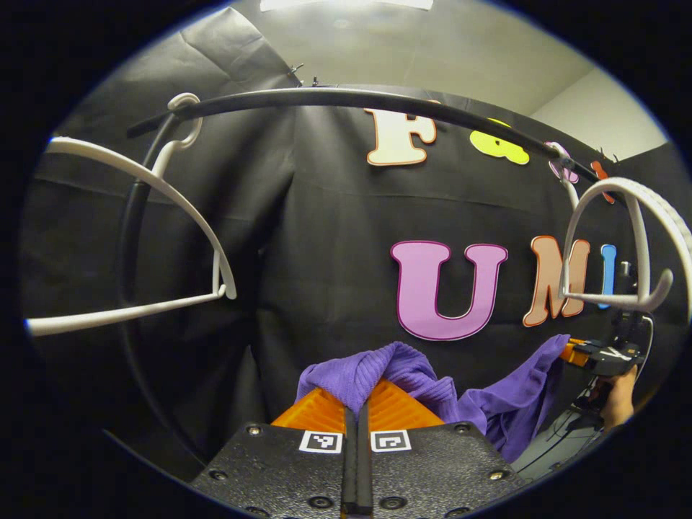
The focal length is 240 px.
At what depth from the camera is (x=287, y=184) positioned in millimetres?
512

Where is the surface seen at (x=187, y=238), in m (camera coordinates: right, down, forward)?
(-0.237, -0.035, 0.284)

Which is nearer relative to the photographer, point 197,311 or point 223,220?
point 197,311

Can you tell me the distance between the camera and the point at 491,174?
52.5 centimetres

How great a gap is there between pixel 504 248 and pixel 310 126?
2.288 feet

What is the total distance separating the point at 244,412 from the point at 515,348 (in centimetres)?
71.8

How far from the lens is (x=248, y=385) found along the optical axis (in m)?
0.42

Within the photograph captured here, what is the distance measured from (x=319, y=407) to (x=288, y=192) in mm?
526

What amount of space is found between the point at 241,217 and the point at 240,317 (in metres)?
0.23

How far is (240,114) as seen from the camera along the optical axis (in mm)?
361

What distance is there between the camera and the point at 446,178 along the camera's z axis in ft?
1.76

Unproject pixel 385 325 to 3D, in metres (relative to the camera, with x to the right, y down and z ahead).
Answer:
(0.089, 0.171, 0.501)

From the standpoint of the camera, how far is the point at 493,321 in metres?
0.48

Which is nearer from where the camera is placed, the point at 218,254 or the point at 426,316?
the point at 218,254

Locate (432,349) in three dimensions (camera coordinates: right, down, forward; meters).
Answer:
(0.206, 0.249, 0.489)

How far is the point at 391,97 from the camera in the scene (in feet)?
0.40

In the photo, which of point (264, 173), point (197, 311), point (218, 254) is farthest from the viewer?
point (264, 173)

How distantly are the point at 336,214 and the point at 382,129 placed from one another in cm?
34.7

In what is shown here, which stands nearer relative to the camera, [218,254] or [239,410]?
[218,254]

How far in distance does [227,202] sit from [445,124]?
677 millimetres

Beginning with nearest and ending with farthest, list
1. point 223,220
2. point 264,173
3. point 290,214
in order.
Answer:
point 223,220 → point 264,173 → point 290,214

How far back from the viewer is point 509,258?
490 millimetres

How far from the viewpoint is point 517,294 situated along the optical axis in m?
0.48
